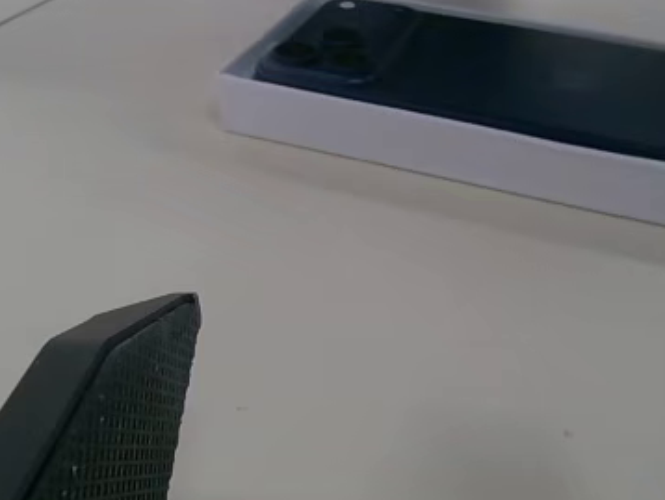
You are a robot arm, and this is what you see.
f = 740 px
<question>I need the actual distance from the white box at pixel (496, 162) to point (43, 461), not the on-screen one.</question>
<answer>178 mm</answer>
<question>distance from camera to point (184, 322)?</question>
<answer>101 mm</answer>
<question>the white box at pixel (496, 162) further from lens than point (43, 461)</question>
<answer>yes</answer>
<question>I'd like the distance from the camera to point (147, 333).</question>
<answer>86 mm</answer>
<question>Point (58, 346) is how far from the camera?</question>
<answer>77 mm</answer>
